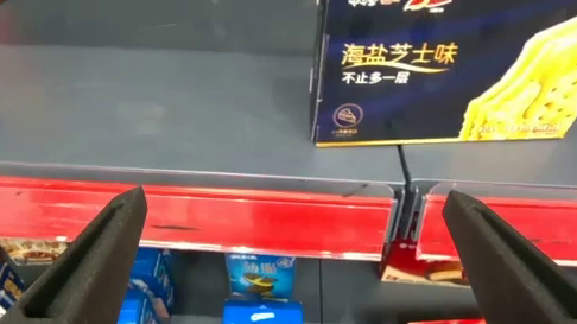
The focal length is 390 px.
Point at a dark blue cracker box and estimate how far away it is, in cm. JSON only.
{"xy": [262, 273], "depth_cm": 54.7}
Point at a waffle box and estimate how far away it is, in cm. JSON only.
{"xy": [442, 70], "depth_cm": 20.9}
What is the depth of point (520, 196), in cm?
22.4
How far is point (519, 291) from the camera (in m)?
0.086
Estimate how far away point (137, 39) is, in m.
0.326
